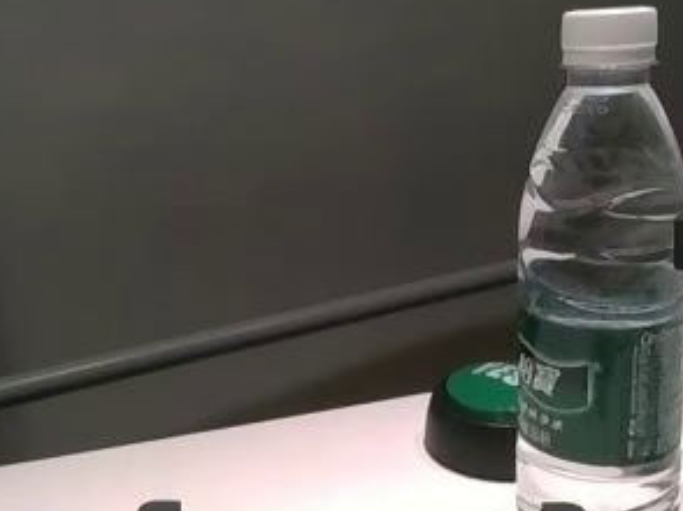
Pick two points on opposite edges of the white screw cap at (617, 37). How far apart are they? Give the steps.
True size ≈ 3.0 cm
Edge pixels: (563, 37), (656, 37)
Size in pixels = 656 − 563 = 93 px
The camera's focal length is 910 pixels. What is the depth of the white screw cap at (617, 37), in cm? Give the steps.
Depth = focal length × true size / size in pixels = 910 × 3.0 / 93 = 29.4 cm
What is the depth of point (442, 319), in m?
1.13
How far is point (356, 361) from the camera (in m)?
1.10
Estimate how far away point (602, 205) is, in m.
0.31
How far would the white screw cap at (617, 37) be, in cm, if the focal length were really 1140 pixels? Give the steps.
Depth = focal length × true size / size in pixels = 1140 × 3.0 / 93 = 36.8 cm
